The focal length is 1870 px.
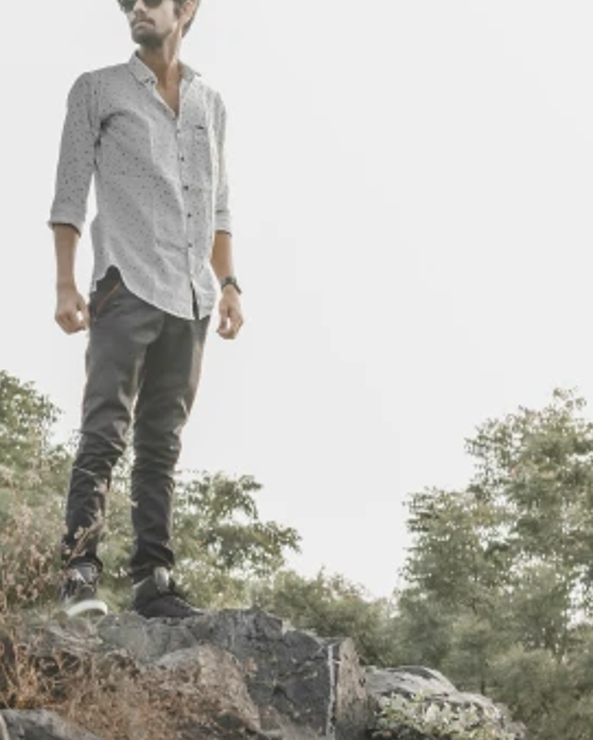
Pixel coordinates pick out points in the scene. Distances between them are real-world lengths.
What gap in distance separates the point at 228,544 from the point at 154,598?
26.7m

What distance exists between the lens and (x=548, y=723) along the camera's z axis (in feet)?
99.7

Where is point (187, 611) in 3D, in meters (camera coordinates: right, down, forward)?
(-0.66, 1.46, 11.27)

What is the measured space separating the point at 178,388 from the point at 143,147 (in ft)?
4.92

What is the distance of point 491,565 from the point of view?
3666 cm

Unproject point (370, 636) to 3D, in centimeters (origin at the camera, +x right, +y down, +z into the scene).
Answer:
(144, 511, 3592)

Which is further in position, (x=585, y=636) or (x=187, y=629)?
(x=585, y=636)

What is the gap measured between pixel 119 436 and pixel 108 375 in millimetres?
369

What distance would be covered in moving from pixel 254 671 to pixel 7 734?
304 centimetres

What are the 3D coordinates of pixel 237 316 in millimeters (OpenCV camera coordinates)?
(-377, -340, 11981)

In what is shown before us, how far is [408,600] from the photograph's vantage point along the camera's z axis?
117ft

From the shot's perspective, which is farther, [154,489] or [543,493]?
[543,493]

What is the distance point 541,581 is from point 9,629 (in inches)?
1002

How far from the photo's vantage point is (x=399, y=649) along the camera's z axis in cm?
3472

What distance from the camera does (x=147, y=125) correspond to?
1164 centimetres

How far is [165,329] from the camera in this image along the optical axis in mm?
11439

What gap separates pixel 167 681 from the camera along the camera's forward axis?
389 inches

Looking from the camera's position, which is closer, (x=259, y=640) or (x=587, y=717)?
(x=259, y=640)

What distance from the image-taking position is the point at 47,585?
1081cm

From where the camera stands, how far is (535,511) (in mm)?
36136

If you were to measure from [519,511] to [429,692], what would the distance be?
25.0 m

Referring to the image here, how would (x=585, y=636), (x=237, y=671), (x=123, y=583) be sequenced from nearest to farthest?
1. (x=237, y=671)
2. (x=123, y=583)
3. (x=585, y=636)

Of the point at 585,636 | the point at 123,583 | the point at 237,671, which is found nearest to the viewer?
the point at 237,671
